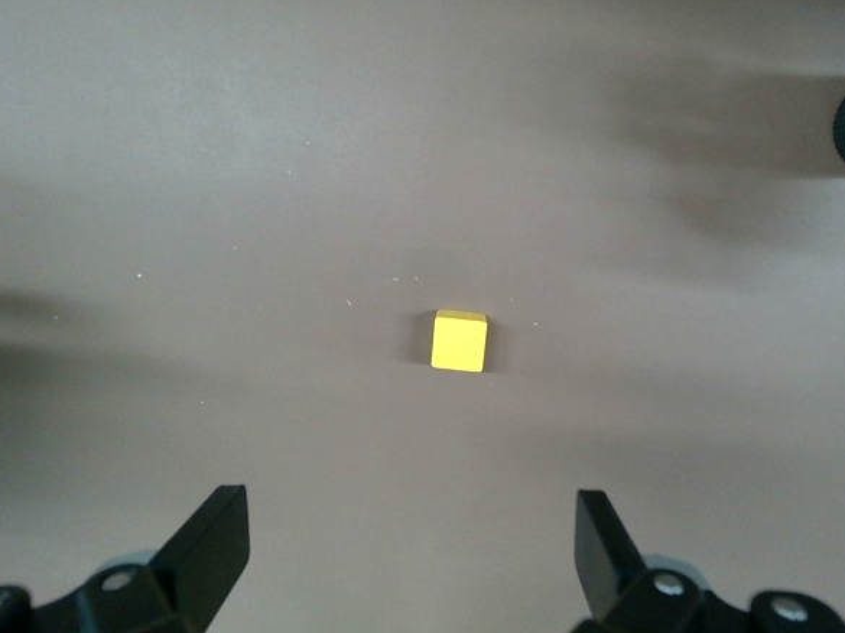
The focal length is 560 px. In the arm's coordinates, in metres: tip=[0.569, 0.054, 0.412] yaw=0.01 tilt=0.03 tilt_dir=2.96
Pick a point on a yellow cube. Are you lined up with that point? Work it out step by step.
Yellow cube: at (458, 347)
Going straight down, the gripper lands at: (448, 319)
Offset right in the picture ≈ 0.009 m
Offset up in the picture ≈ -0.028 m
Picture right, in the arm's axes = (cos(yaw), sin(yaw)) = (cos(0.01), sin(0.01)) = (1.000, 0.010)
Picture up, in the arm's axes = (-sin(yaw), cos(yaw)) = (-0.010, 1.000)
Move = offset right * picture right + offset up * picture up = 0.009 * (1.000, 0.010) + (-0.028) * (-0.010, 1.000) = (0.009, -0.028) m
New position = tip + move = (0.569, 0.054) + (0.009, -0.028) = (0.578, 0.026) m
Distance to move = sqrt(0.009^2 + (-0.028)^2) = 0.029 m
Lined up (within 0.02 m)? 0.029 >= 0.02, so no
